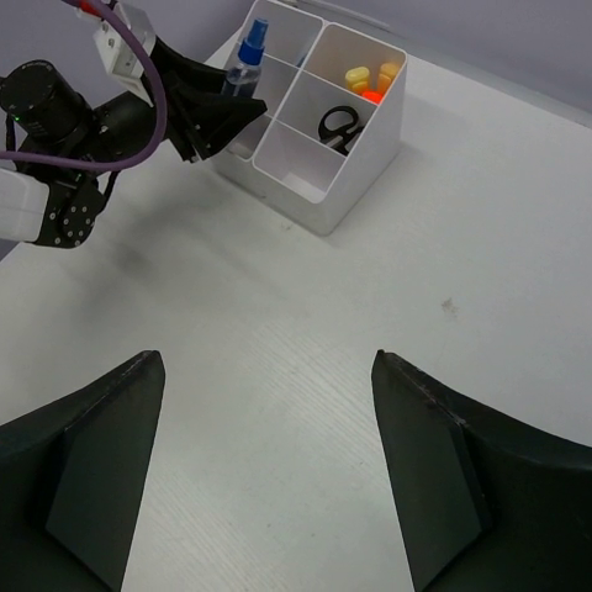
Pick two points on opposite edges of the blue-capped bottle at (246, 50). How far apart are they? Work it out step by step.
True size ~ 6.5 cm
Endpoints: (239, 95), (251, 24)
Size in pixels = sqrt((251 - 239)**2 + (95 - 24)**2) = 72 px
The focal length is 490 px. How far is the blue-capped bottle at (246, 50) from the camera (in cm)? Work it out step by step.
Distance = focal length * true size / size in pixels = 490 * 6.5 / 72 = 44.2 cm
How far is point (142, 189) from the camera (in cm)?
62.8
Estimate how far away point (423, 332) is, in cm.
46.9
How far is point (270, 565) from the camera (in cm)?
41.8
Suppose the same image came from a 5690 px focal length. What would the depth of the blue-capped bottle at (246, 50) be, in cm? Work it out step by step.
Distance = focal length * true size / size in pixels = 5690 * 6.5 / 72 = 513.7 cm
